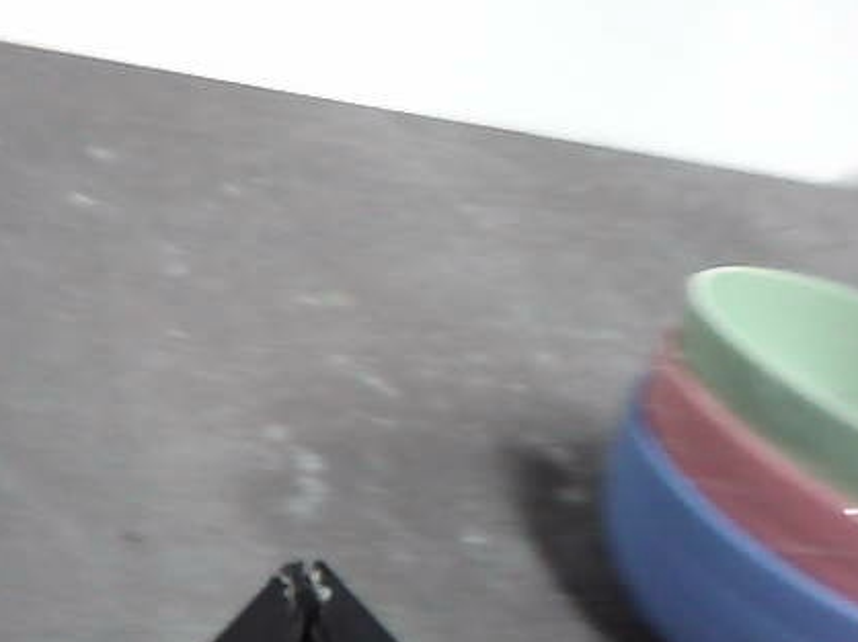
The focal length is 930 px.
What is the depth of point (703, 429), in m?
0.271
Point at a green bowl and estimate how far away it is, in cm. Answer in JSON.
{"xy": [836, 368], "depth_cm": 35.4}
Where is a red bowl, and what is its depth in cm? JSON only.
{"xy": [783, 497], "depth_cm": 25.2}
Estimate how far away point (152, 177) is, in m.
0.567
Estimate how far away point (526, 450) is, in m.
0.416
